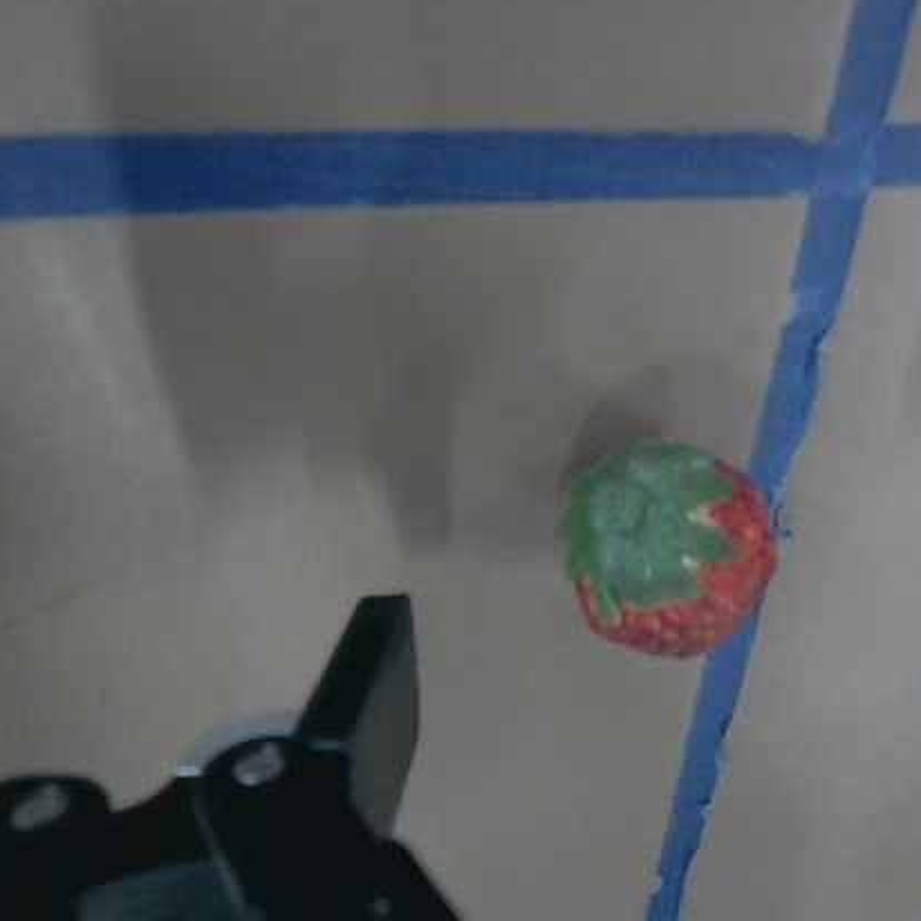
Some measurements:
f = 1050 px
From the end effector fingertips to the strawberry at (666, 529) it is 2.3 centimeters.
